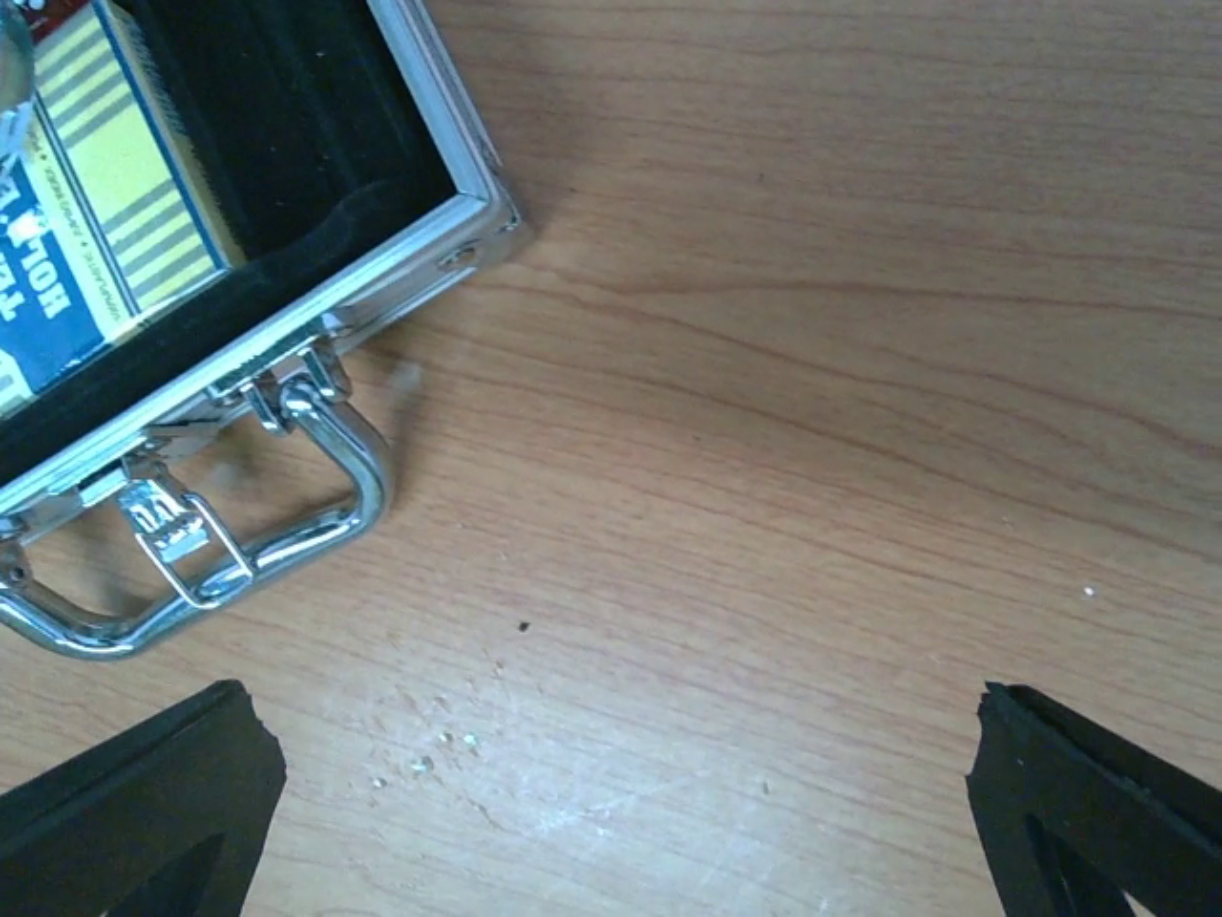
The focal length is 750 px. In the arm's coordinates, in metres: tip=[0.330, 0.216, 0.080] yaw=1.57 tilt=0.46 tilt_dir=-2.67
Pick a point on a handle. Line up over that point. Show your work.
Handle: pixel (172, 520)
Where the gripper would land: (692, 598)
Gap right in the image ≈ -0.112 m
Gap up in the image ≈ 0.016 m
Image right, in the arm's axes = (cos(yaw), sin(yaw)) = (cos(1.57), sin(1.57)) = (0.001, 1.000)
Image up, in the arm's axes = (-sin(yaw), cos(yaw)) = (-1.000, 0.001)
Move = gap right × image right + gap up × image up = -0.112 × (0.001, 1.000) + 0.016 × (-1.000, 0.001) = (-0.016, -0.112) m
Target = tip + move = (0.330, 0.216) + (-0.016, -0.112) = (0.314, 0.104) m
Distance to move = √((-0.016)² + (-0.112)²) = 0.113 m
Already lined up (within 0.02 m)? 0.113 ≥ 0.02, so no
